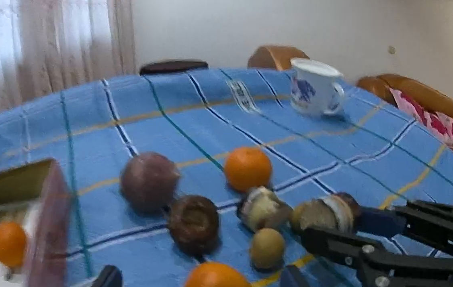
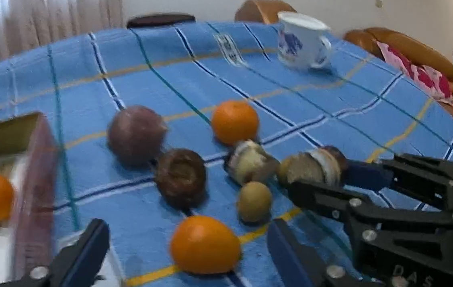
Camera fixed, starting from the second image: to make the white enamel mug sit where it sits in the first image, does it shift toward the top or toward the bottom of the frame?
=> toward the bottom
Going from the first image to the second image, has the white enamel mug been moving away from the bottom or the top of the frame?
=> the bottom
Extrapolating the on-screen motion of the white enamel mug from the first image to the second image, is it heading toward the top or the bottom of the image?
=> the top
